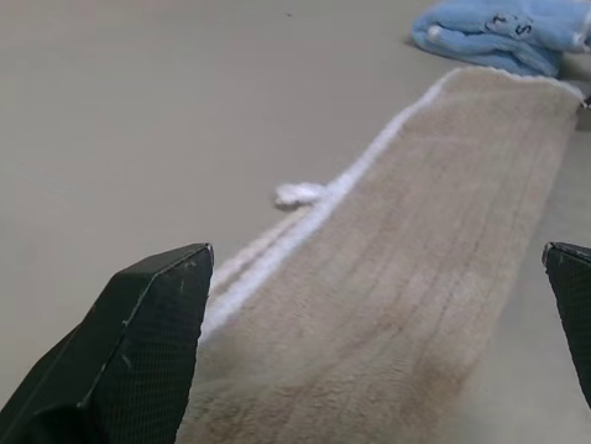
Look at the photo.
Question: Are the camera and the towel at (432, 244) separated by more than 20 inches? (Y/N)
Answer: N

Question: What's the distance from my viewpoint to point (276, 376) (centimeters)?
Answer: roughly 17.0 centimeters

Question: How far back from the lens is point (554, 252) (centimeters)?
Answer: roughly 9.7 centimeters

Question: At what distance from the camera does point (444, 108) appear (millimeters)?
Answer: roughly 351 millimeters

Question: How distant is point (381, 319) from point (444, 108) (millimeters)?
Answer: roughly 216 millimeters

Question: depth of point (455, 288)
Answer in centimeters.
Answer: roughly 20.5 centimeters

